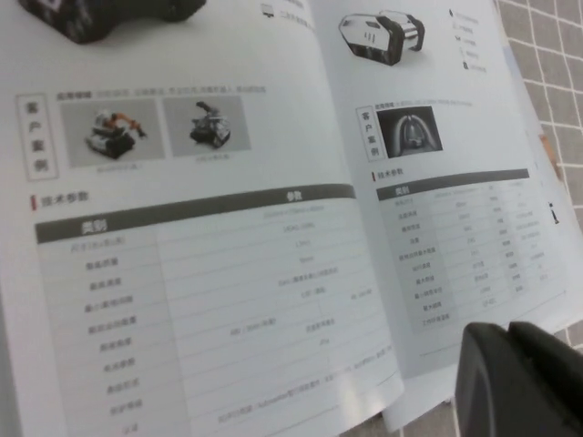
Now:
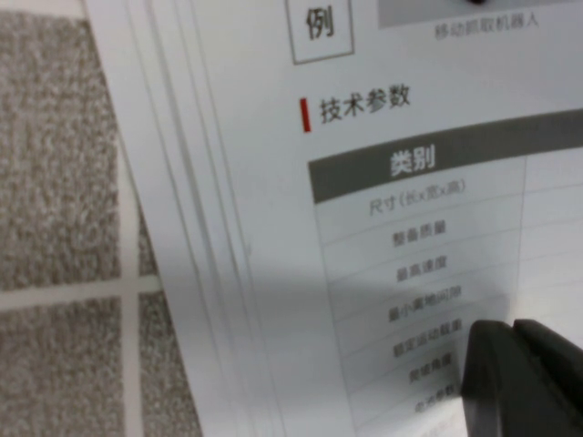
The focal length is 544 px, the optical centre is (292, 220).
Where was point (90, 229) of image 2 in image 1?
out of view
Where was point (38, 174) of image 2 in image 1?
out of view
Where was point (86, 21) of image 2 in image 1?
out of view
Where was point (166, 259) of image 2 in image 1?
out of view
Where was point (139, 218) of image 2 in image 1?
out of view
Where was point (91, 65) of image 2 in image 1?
out of view
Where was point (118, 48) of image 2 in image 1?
out of view
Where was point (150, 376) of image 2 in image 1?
out of view
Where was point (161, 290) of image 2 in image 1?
out of view
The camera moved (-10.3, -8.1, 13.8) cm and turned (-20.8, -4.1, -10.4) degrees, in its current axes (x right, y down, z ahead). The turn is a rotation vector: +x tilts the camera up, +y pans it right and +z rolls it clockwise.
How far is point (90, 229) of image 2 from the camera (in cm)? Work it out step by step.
Match in image 1: out of view, so can't triangulate
Estimated depth ≈ 8.2 cm
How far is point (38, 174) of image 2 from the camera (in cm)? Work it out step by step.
Match in image 1: out of view, so can't triangulate
Estimated depth ≈ 7.8 cm
